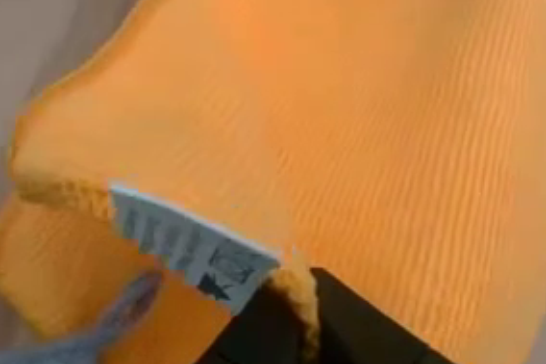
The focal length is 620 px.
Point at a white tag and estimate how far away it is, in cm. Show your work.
Position in the image: (223, 264)
Edges: (116, 212), (257, 285)
Size in the image = √((257 − 116)² + (285 − 212)²) = 159 px
Real size ≈ 2.7 cm
Depth = focal length × real size ÷ size in the image = 620 × 2.7 ÷ 159 = 10.5 cm
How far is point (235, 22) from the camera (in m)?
0.19
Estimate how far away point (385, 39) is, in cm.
20.2
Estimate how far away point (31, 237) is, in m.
0.16
